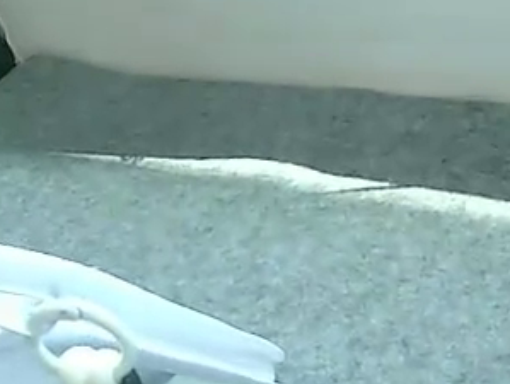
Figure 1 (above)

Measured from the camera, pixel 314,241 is 42.3 cm away.
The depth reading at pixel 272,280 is 40.6 cm.
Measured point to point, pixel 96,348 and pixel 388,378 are 18.7 cm apart.
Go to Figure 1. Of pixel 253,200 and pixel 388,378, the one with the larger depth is pixel 253,200.
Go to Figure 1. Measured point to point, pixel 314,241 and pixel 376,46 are 16.2 cm apart.
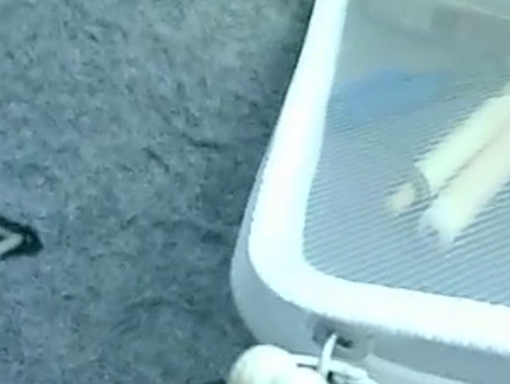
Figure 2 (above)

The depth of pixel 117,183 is 26.9 cm.
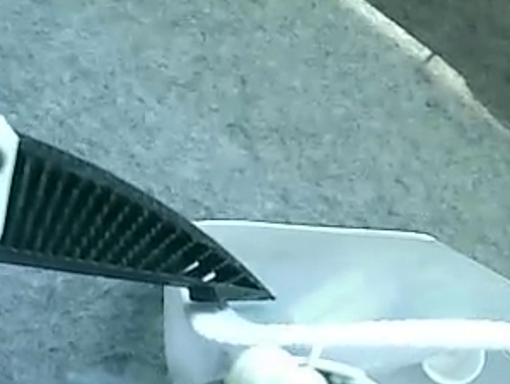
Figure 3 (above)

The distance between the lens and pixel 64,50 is 39.5 cm.
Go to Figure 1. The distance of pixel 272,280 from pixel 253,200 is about 7.7 cm.
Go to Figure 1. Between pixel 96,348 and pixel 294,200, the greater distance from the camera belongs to pixel 294,200.
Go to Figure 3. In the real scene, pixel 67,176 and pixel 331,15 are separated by 33.2 cm, point to point.
